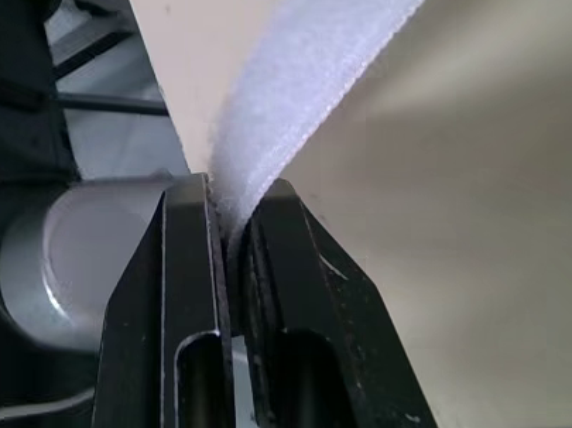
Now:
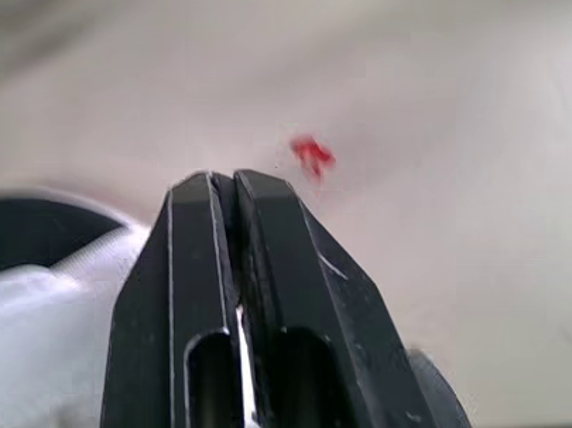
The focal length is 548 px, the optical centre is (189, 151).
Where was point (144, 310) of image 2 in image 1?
on the gripper
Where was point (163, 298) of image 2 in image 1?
on the gripper
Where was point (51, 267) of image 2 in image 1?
out of view
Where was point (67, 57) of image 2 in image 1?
out of view
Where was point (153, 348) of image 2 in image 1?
on the gripper
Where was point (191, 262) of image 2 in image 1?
on the gripper
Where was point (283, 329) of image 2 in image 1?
on the gripper
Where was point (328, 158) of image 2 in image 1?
out of view
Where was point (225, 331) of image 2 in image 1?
on the gripper
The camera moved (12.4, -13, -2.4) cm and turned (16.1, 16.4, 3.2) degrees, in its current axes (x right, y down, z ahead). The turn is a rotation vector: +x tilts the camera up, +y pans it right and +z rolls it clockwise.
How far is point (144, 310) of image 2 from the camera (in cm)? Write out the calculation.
Same point in image 1: it moves with the camera, so can't triangulate
Depth by eye ≈ 6.6 cm
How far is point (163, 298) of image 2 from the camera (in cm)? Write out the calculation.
Same point in image 1: it moves with the camera, so can't triangulate
Depth by eye ≈ 6.7 cm
